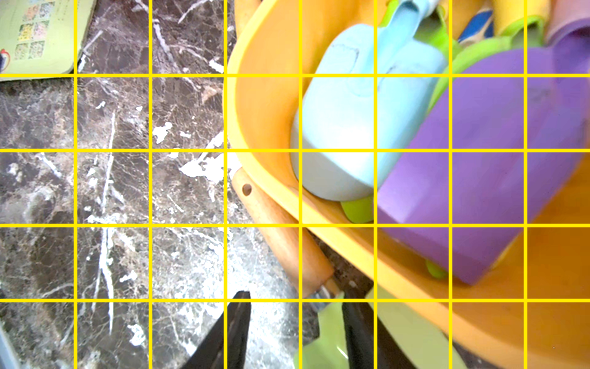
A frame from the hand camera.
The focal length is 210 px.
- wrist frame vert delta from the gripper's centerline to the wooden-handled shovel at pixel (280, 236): 16 millimetres up.
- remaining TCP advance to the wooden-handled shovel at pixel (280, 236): 25 millimetres.
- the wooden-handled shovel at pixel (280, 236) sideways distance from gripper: 7 millimetres to the left.
